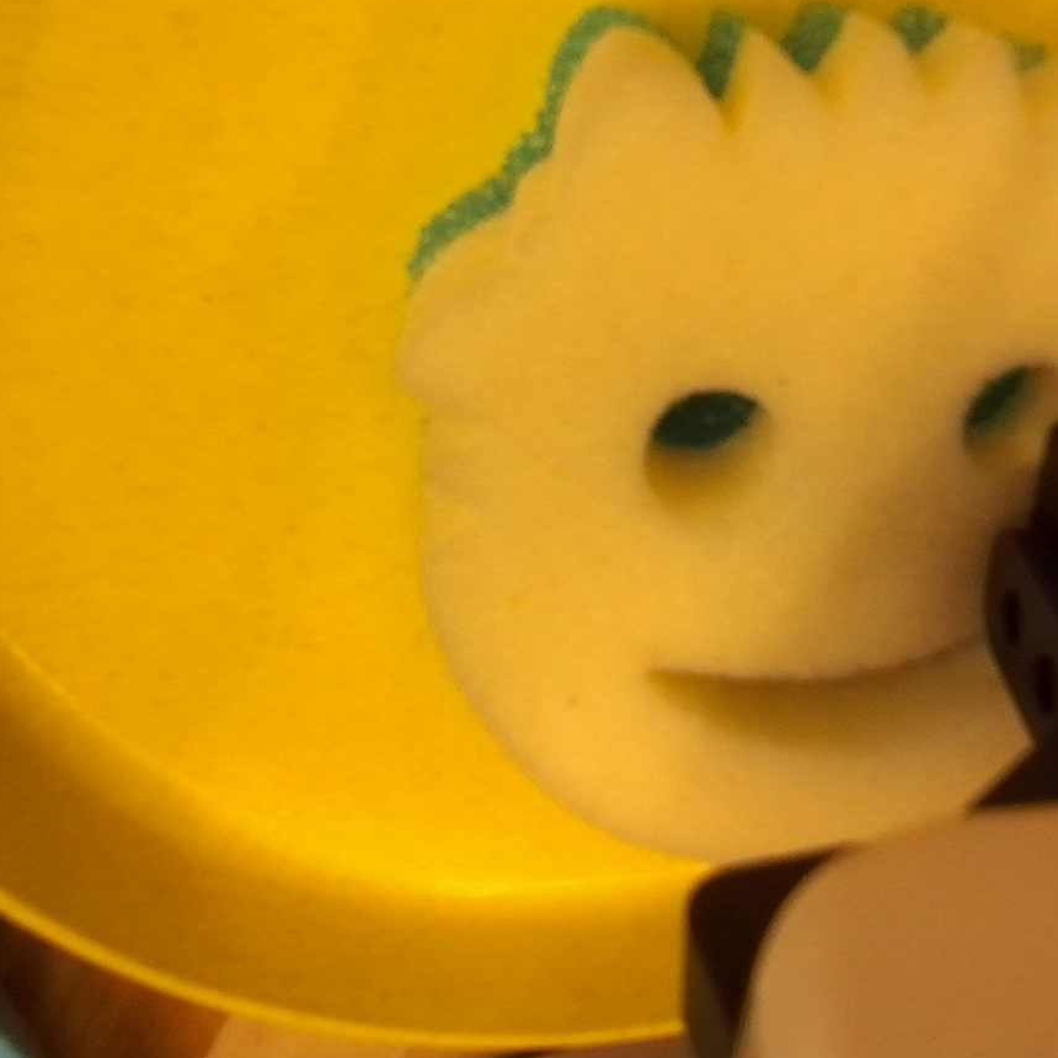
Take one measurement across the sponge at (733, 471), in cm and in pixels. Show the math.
True span ≈ 9.8 cm
Edges: (533, 777), (1014, 45)
Span in pixels = √((1014 - 533)² + (777 - 45)²) = 876 px
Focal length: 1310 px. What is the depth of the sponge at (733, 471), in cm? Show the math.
Distance = focal length × true span / span in pixels = 1310 × 9.8 / 876 = 14.7 cm
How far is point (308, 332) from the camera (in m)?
0.16
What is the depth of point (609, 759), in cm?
16.0
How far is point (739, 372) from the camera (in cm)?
14.0
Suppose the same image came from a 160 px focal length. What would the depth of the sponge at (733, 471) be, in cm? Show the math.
Distance = focal length × true span / span in pixels = 160 × 9.8 / 876 = 1.8 cm
